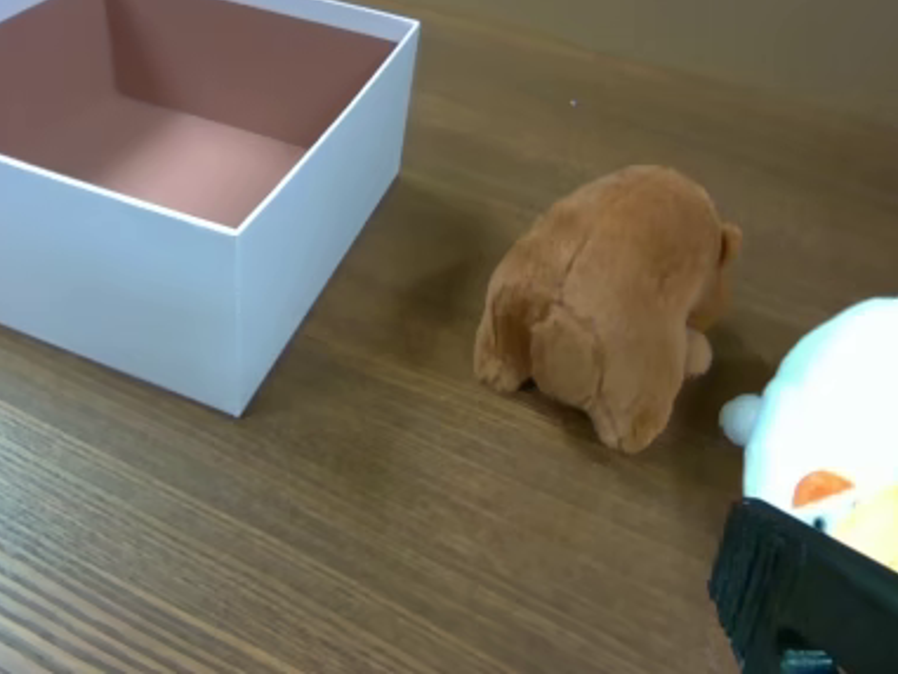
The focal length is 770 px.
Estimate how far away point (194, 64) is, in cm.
43.6
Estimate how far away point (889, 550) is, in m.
0.206
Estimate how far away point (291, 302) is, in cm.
31.1
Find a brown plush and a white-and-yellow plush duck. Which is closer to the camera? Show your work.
Brown plush: at (606, 298), depth ≈ 26.6 cm
White-and-yellow plush duck: at (896, 425), depth ≈ 22.3 cm
Comparison: 22.3 < 26.6
Closer to the camera: white-and-yellow plush duck
